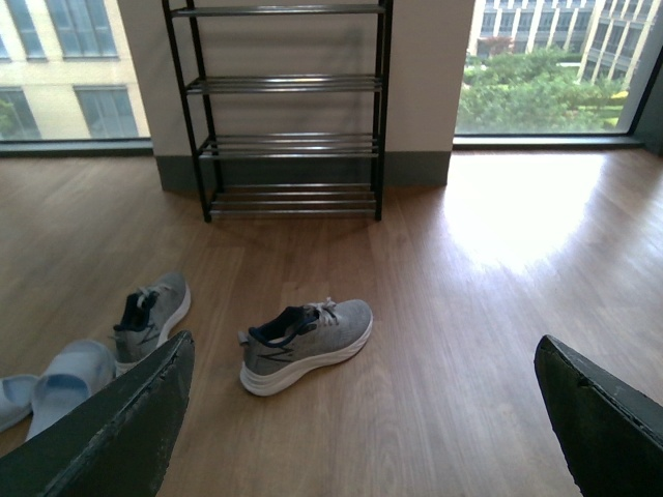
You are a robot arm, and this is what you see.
the depth at the spot at (172, 292) in centimetres?
Answer: It's about 76.1 centimetres away.
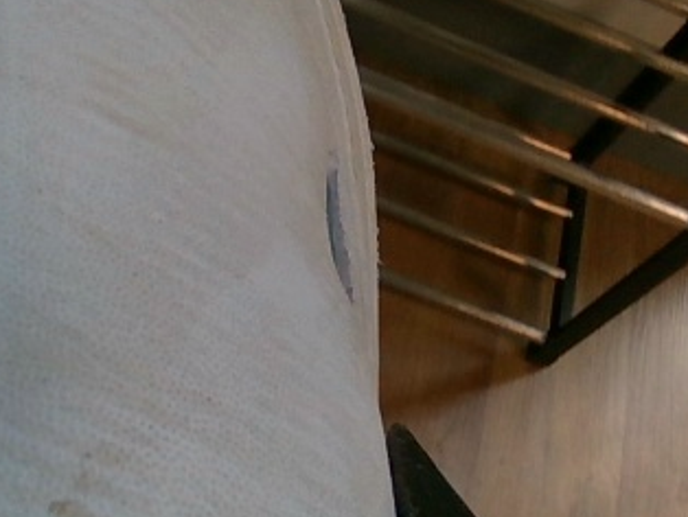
the depth at the spot at (283, 266) in centimetres?
Answer: It's about 7.4 centimetres away.
